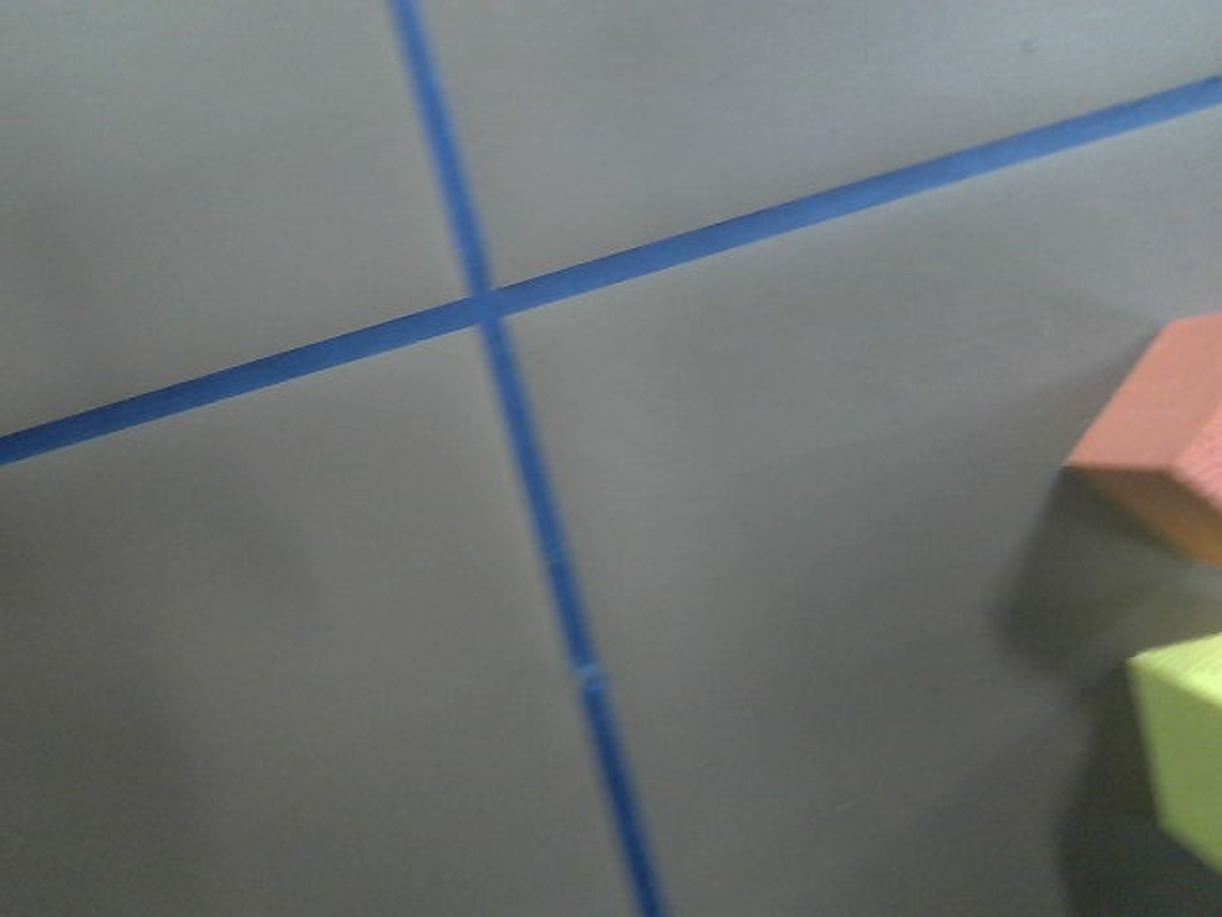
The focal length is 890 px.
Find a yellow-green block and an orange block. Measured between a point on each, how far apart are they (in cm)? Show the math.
Yellow-green block: pixel (1177, 679), depth ≈ 28.6 cm
Orange block: pixel (1152, 449), depth ≈ 26.5 cm
Difference in the image plane ≈ 7.7 cm
Depth difference = 28.6 − 26.5 = 2.1 cm
Total distance = √(difference in the image plane² + depth difference²) = √(7.7² + 2.1²) = 8.0 cm
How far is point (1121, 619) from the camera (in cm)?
31.1
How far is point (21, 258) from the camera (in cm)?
31.2
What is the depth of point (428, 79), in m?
0.31
